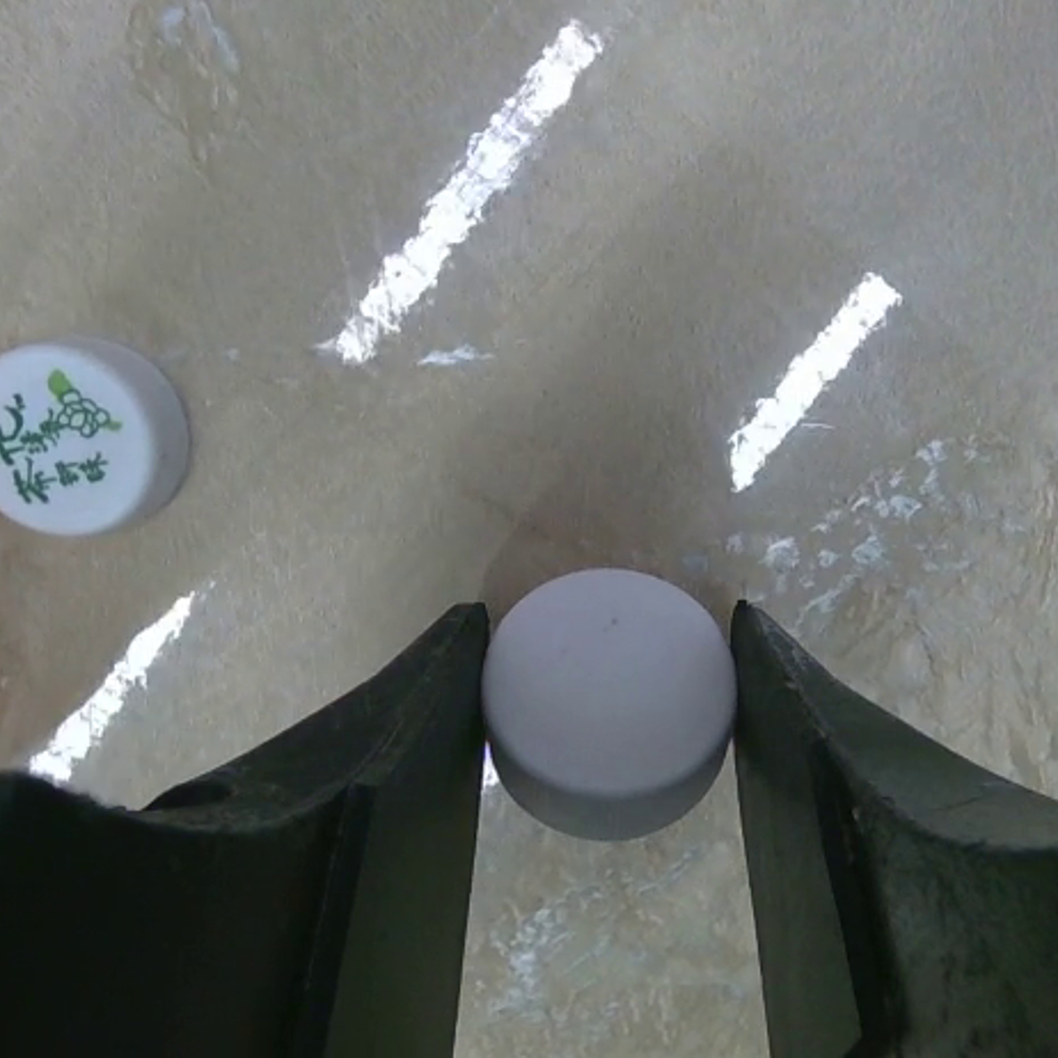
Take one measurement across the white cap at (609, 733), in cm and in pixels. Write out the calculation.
Actual span ≈ 4.2 cm
Opposite edges: (609, 569), (609, 841)
Span in the image = 841 - 569 = 272 px
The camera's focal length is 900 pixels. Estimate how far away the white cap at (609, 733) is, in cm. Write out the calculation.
Depth = focal length · actual span / span in the image = 900 · 4.2 / 272 = 13.9 cm
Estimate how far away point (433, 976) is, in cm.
10.2
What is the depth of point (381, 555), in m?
0.152
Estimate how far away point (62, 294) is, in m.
0.139
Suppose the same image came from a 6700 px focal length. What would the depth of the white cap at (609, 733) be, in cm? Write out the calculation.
Depth = focal length · actual span / span in the image = 6700 · 4.2 / 272 = 103.5 cm
